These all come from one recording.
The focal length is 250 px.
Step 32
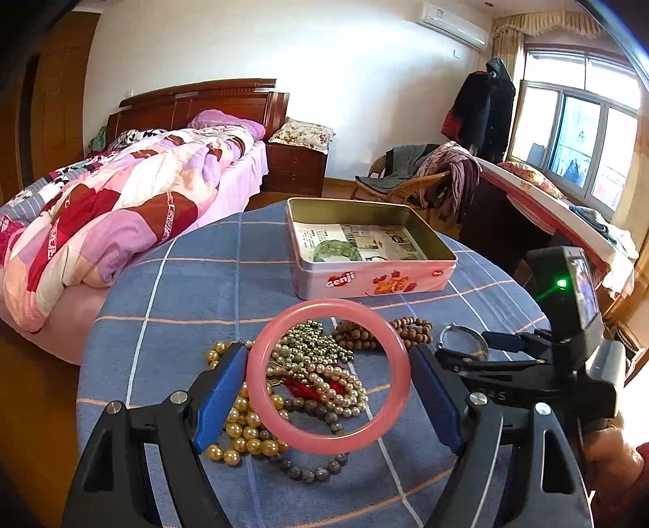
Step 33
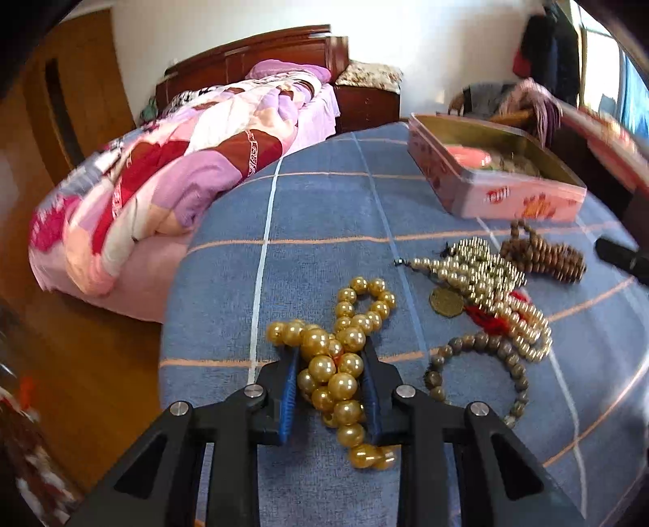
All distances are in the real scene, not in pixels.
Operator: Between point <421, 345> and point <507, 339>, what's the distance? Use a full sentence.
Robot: The vector from point <421, 345> to point <507, 339> has a length of 55 mm.
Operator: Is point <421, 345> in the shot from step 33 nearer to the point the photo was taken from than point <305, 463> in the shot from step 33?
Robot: no
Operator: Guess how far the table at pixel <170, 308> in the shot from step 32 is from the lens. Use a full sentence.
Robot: The photo places the table at pixel <170, 308> in the shot from step 32 at a depth of 203 mm.
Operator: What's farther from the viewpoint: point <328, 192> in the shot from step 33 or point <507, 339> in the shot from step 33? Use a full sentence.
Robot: Between point <328, 192> in the shot from step 33 and point <507, 339> in the shot from step 33, the object deeper in the scene is point <328, 192> in the shot from step 33.
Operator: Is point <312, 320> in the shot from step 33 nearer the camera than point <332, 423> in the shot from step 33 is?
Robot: no
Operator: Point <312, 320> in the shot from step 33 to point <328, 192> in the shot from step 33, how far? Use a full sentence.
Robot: The actual distance between point <312, 320> in the shot from step 33 and point <328, 192> in the shot from step 33 is close to 120 mm.
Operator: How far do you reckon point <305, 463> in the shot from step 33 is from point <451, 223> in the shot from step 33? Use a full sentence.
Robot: The 3D distance between point <305, 463> in the shot from step 33 and point <451, 223> in the shot from step 33 comes to 190 mm.
